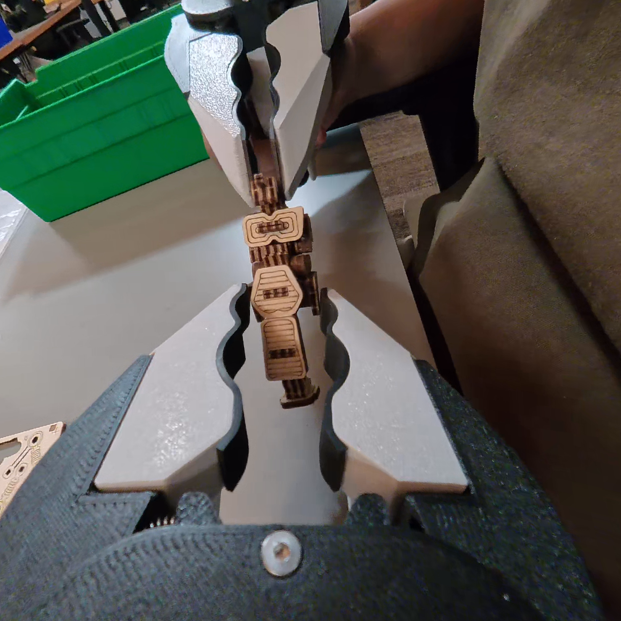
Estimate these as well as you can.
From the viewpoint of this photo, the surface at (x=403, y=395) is 8.4 cm away.
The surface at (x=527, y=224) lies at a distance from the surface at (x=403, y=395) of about 11.2 cm.
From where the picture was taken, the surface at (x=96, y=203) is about 39.4 cm away.
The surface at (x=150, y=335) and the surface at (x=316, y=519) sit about 17.2 cm from each other.
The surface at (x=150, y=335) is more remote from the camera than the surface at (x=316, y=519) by 9.4 cm.
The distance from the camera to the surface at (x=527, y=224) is 15.2 cm.
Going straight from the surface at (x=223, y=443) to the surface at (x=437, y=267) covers 14.7 cm.
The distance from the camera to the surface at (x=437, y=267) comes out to 18.0 cm.
